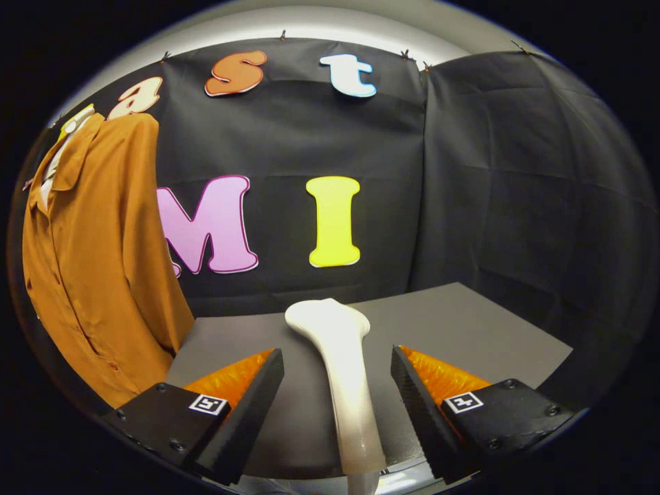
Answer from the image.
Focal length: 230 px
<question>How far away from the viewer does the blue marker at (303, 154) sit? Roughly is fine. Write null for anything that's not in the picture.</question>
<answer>null</answer>
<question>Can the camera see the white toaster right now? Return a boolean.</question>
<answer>false</answer>
